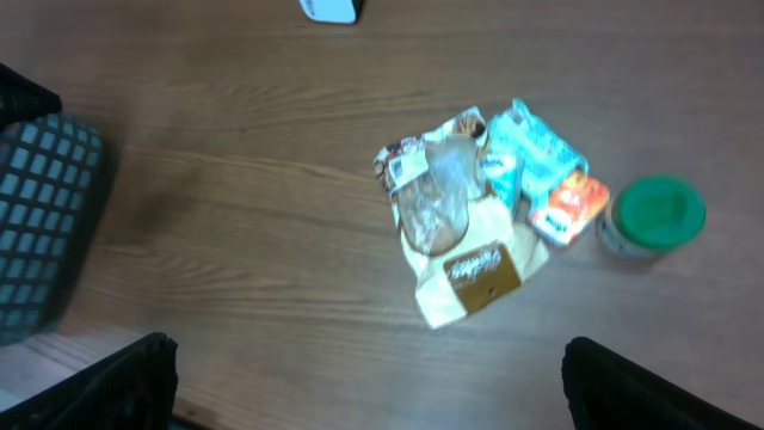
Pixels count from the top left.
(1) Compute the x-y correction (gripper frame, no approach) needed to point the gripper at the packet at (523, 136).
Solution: Move the gripper 16.4 cm right and 3.4 cm down.
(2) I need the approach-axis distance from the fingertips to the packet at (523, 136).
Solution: 37.2 cm from the fingertips.
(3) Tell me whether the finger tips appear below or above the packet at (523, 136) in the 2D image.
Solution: The finger tips appear below the packet at (523, 136) in the 2D image.
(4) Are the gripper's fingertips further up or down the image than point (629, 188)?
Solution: In the image, the gripper's fingertips appear further down.
